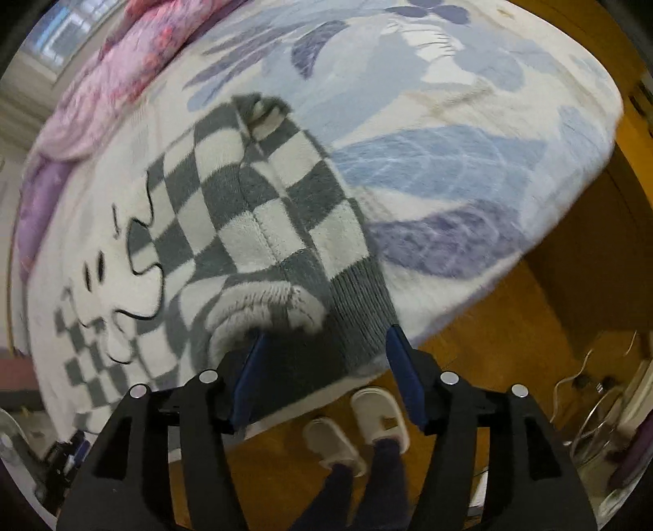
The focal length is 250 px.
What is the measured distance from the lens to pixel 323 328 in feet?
0.609

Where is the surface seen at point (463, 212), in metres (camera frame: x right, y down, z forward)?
(0.114, -0.043, 0.182)

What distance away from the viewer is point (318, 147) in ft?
0.743

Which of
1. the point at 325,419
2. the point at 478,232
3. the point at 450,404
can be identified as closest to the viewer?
the point at 450,404

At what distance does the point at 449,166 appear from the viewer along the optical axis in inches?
7.54

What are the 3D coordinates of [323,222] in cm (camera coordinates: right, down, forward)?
(-0.2, -3.4, 20.5)

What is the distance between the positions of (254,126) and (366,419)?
72.9cm

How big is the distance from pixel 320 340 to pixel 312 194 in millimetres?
122

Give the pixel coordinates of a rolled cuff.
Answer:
(265, 306)

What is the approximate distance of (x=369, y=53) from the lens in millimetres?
236

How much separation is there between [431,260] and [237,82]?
0.354 m

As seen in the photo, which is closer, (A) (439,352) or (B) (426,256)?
(B) (426,256)

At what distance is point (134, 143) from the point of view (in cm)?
33.7

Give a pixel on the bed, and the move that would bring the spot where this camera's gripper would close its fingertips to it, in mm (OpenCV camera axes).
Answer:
[469, 122], offset (144, -178, 62)

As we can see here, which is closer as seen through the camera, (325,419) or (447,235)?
(447,235)

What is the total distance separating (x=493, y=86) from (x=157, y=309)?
1.527 feet

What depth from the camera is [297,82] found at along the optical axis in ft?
0.828

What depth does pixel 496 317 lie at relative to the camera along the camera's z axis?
63.3 cm

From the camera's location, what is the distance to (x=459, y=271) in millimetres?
177
